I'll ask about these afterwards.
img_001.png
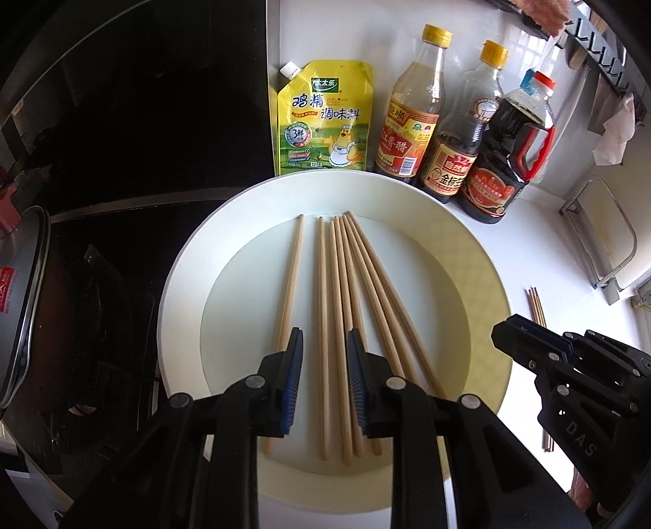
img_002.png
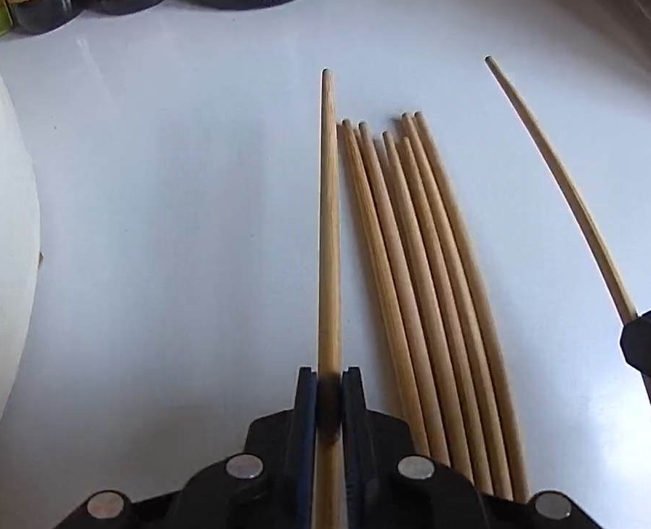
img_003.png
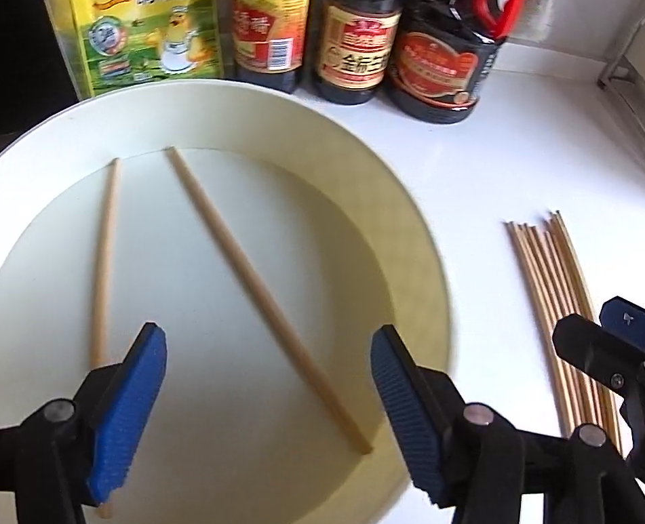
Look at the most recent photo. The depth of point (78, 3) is 25.0 centimeters.
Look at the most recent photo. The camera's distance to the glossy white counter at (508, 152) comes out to 37.0 centimeters.
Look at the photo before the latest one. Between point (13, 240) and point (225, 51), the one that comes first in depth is point (13, 240).
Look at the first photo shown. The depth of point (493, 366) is 17.0 centimeters.
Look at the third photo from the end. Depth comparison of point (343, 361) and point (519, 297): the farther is point (519, 297).
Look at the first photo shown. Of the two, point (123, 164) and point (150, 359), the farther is point (123, 164).
